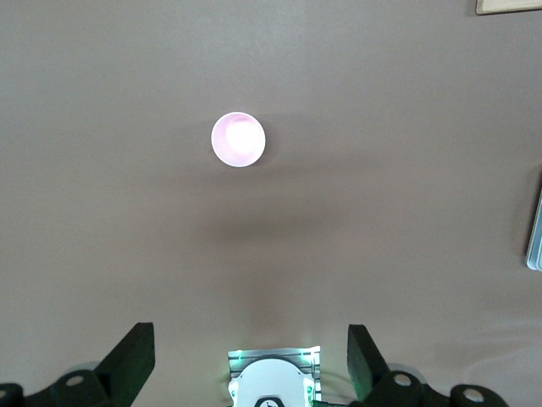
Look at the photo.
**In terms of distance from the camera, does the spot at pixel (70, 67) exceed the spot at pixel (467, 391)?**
Yes.

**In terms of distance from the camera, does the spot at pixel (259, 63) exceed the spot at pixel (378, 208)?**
No.

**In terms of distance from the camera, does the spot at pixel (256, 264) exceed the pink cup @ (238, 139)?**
Yes.

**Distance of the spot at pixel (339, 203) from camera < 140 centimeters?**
Yes.

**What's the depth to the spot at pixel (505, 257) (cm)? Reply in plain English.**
The spot at pixel (505, 257) appears at a camera distance of 62.6 centimeters.

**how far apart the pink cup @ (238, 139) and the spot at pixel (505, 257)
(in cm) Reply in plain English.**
Straight-line distance, the pink cup @ (238, 139) to the spot at pixel (505, 257): 55.2 centimeters.

